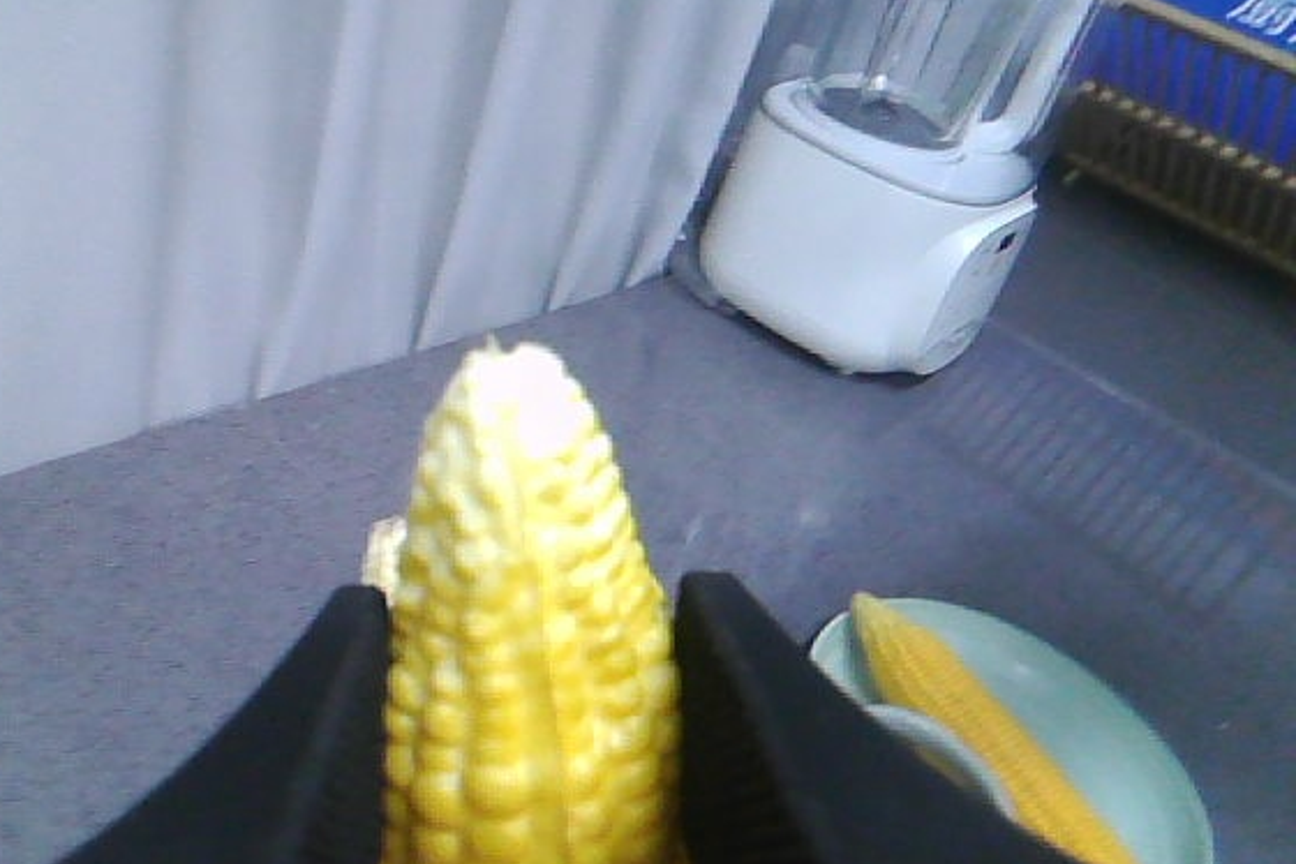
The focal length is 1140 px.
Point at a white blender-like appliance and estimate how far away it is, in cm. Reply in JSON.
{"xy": [872, 213], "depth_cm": 80.7}
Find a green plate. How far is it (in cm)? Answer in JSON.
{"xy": [1107, 749], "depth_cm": 60.6}
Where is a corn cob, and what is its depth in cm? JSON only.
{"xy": [918, 673], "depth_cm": 57.0}
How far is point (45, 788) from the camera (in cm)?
45.9
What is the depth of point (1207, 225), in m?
1.292
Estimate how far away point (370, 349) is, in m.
0.754
